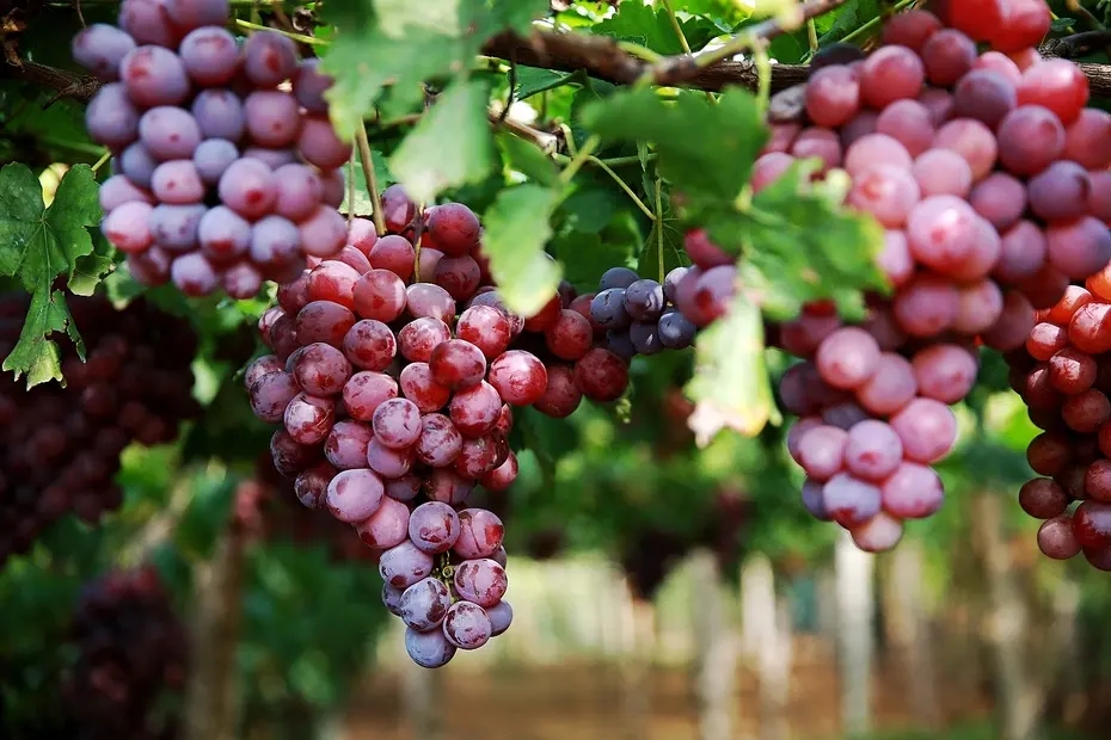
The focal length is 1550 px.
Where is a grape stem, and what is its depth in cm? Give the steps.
Location: (370, 178)
Edges: (358, 124), (382, 235)
Apparent span = sqrt((382 - 358)^2 + (235 - 124)^2) = 114 px
Physical span ≈ 4.9 cm
Depth = focal length * physical span / apparent span = 1550 * 4.9 / 114 = 66.6 cm
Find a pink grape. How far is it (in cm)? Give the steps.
Location: (847, 358)
Edges: (823, 378), (872, 338)
Apparent span = sqrt((872 - 823)^2 + (378 - 338)^2) = 63 px
Physical span ≈ 2.3 cm
Depth = focal length * physical span / apparent span = 1550 * 2.3 / 63 = 56.6 cm
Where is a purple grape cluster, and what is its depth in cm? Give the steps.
Location: (640, 313)
Edges: (579, 300), (697, 326)
Apparent span = sqrt((697 - 579)^2 + (326 - 300)^2) = 121 px
Physical span ≈ 5.4 cm
Depth = focal length * physical span / apparent span = 1550 * 5.4 / 121 = 69.2 cm
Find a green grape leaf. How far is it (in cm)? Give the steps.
Location: (799, 244)
Edges: (692, 203), (883, 279)
Apparent span = sqrt((883 - 692)^2 + (279 - 203)^2) = 206 px
Physical span ≈ 7.2 cm
Depth = focal length * physical span / apparent span = 1550 * 7.2 / 206 = 54.2 cm
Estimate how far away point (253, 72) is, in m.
0.56
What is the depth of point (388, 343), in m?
0.64
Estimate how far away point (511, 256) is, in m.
0.55
